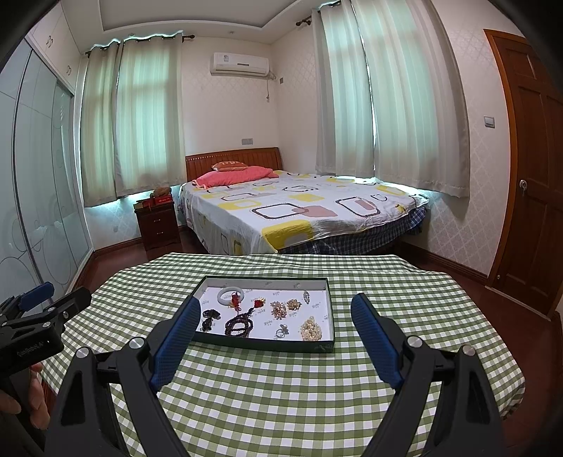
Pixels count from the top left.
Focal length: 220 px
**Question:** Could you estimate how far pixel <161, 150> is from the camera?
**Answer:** 211.8 centimeters

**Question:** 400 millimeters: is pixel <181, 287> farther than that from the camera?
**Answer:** Yes

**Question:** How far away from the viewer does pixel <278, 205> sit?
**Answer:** 112.1 centimeters

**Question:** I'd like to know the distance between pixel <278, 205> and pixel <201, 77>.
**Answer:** 240.4 centimeters

